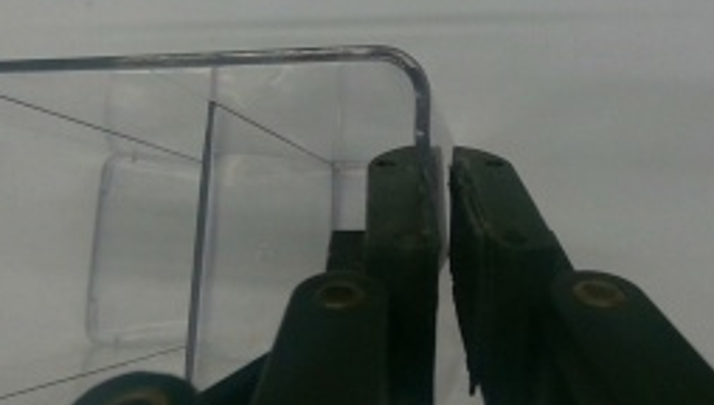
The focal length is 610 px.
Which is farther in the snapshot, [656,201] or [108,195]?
[108,195]

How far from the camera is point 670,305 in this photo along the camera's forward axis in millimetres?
159

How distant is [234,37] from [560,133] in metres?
0.109

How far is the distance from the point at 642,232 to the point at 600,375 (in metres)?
0.117

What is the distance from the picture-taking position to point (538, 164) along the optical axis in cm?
17.1

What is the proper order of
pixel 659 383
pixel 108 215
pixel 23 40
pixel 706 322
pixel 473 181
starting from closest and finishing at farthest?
1. pixel 659 383
2. pixel 473 181
3. pixel 706 322
4. pixel 108 215
5. pixel 23 40

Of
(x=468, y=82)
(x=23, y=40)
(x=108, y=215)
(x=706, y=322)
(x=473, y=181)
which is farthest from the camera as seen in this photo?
(x=23, y=40)

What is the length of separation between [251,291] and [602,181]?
10.7 centimetres

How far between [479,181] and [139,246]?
140 mm

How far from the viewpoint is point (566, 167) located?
0.169 meters

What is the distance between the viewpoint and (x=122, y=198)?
0.203 m

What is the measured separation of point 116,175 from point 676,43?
0.176 m

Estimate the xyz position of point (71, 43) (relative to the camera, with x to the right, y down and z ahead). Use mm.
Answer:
(-102, -57, 219)

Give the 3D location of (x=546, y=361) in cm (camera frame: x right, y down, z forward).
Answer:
(2.2, 1.8, 7.0)

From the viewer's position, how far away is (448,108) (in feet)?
0.589

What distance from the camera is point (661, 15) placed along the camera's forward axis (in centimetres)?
16.4

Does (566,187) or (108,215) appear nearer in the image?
(566,187)

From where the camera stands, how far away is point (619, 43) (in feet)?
0.548

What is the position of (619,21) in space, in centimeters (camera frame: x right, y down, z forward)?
(7.5, -5.2, 16.7)

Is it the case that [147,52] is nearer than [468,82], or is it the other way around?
[468,82]

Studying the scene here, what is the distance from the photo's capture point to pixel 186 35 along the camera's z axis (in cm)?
20.6

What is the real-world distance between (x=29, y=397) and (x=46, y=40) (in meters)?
0.123

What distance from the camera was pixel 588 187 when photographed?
16.7cm
